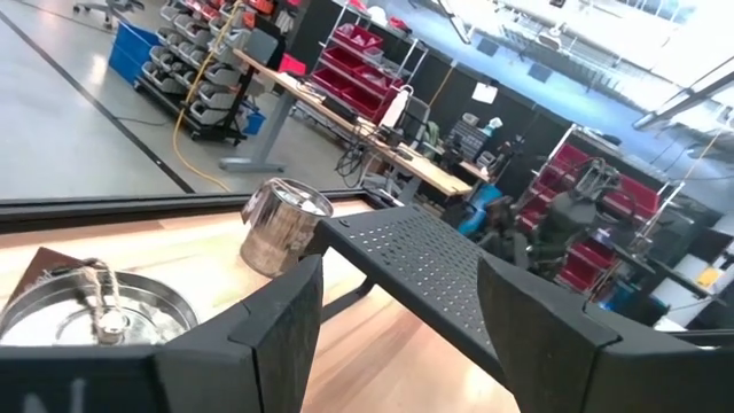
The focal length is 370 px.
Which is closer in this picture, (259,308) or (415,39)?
(259,308)

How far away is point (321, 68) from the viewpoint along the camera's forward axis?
407.2 cm

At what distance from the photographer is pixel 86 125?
234.0 centimetres

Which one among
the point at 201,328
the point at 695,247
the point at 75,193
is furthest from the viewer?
the point at 695,247

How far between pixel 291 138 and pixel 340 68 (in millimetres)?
993

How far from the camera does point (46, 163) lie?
6.006ft

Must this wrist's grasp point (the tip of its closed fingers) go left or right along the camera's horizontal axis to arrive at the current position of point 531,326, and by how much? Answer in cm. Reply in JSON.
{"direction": "right", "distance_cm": 2.4}

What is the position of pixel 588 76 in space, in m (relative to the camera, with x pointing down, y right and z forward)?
(-1.584, 2.589, 4.350)

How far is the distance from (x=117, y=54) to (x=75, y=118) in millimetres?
1412

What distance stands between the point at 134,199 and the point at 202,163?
2.597 m

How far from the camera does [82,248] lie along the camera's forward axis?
31.1cm

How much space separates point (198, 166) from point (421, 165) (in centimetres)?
159.4

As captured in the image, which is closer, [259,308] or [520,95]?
[259,308]

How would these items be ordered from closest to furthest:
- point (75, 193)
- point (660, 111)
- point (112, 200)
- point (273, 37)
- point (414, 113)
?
point (112, 200), point (75, 193), point (273, 37), point (414, 113), point (660, 111)

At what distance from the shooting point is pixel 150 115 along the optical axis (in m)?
2.981

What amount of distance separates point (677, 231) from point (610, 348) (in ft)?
14.423

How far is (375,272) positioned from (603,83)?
5.110m

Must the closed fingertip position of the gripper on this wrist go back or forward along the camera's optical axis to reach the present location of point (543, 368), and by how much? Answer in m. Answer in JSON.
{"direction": "back", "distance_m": 0.035}

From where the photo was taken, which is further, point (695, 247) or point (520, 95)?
point (520, 95)

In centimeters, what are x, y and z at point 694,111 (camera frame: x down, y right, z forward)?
(-105.9, 349.1, 395.1)

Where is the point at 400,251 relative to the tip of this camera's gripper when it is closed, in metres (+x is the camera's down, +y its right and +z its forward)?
(0.013, 0.013, 0.173)

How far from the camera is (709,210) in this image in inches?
139.95

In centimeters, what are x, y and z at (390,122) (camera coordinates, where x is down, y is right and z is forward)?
(-66.5, 15.4, 280.7)

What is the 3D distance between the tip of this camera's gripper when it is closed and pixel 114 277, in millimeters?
159

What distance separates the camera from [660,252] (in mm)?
3414

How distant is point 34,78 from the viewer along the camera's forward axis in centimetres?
250.9

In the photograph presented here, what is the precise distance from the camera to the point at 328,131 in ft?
17.850
